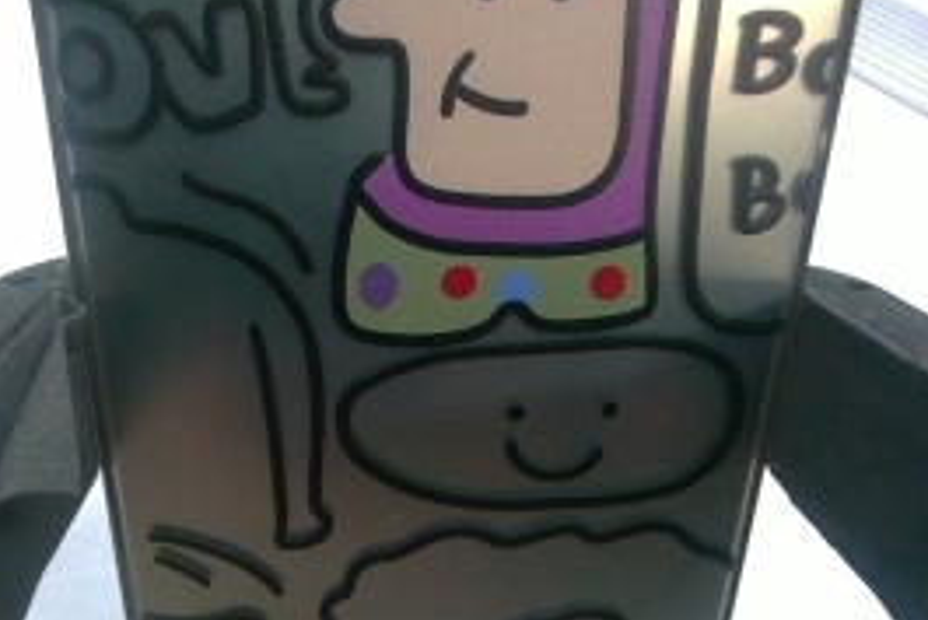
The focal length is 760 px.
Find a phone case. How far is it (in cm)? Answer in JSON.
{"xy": [439, 145], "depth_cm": 6.9}
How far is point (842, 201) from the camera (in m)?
0.257
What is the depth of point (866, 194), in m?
0.261
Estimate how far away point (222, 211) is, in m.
0.071
